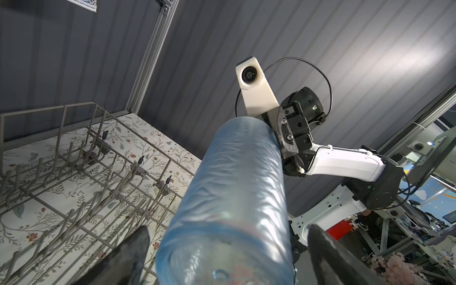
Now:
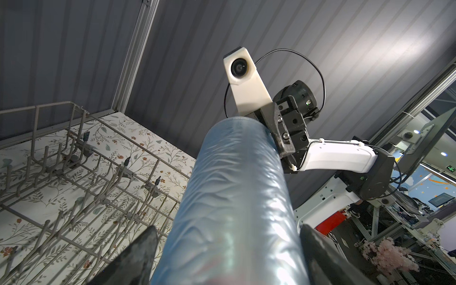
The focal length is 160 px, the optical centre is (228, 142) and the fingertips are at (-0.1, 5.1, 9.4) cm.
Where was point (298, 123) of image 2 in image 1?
[302, 126]
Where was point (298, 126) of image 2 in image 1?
[302, 129]
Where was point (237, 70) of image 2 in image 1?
[247, 76]
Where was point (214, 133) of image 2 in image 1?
[223, 129]
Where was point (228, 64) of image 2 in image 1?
[239, 71]
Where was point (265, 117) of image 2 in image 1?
[270, 119]
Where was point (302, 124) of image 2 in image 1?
[306, 128]
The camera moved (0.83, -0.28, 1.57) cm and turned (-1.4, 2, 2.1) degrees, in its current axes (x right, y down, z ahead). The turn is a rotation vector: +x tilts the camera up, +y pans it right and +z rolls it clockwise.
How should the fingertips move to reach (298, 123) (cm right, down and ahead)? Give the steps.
Match in image 1: (302, 126)
Lens distortion: small
Without the rotation = (302, 126) rotated by (1.4, -2, -2.1) degrees = (295, 120)
Disparity in x = 295 - 298 = -3 px, too small to triangulate
Estimated depth ~ 21.6 cm
Right of the camera ~ 9.4 cm
Down from the camera ~ -2.4 cm
From the fingertips = (right, down, depth) - fingertips = (9.4, -2.4, 21.6) - (-0.1, 5.1, 9.4) = (9.5, -7.5, 12.2) cm
Between the fingers? no
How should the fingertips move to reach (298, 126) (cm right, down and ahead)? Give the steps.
Match in image 1: (302, 129)
Lens distortion: small
Without the rotation = (302, 129) rotated by (1.4, -2, -2.1) degrees = (295, 123)
Disparity in x = 295 - 298 = -3 px, too small to triangulate
Estimated depth ~ 21.6 cm
Right of the camera ~ 9.5 cm
Down from the camera ~ -2.0 cm
From the fingertips = (right, down, depth) - fingertips = (9.5, -2.0, 21.6) - (-0.1, 5.1, 9.4) = (9.6, -7.1, 12.2) cm
Between the fingers? no
